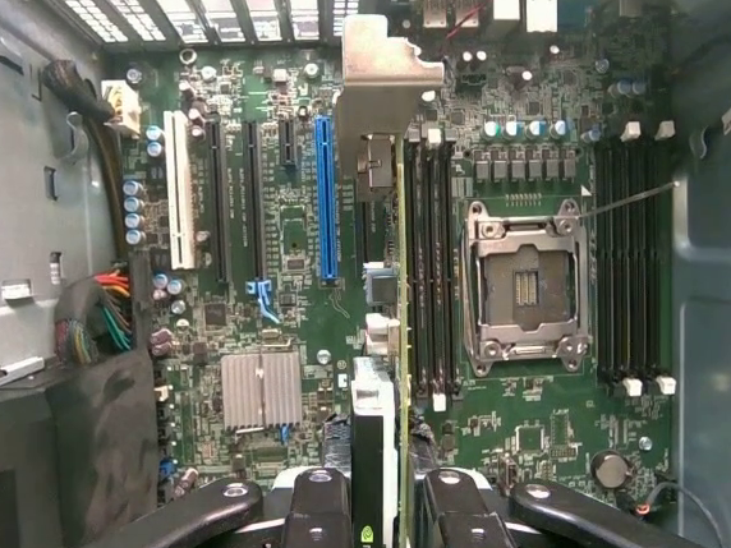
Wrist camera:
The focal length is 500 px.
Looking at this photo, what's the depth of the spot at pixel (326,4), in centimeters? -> roughly 24.2 centimeters
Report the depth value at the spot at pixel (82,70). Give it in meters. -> roughly 0.256 meters
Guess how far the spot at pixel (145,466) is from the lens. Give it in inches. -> roughly 9.7 inches
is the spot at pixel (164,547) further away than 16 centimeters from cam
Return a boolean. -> false
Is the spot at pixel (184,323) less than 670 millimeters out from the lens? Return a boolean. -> true
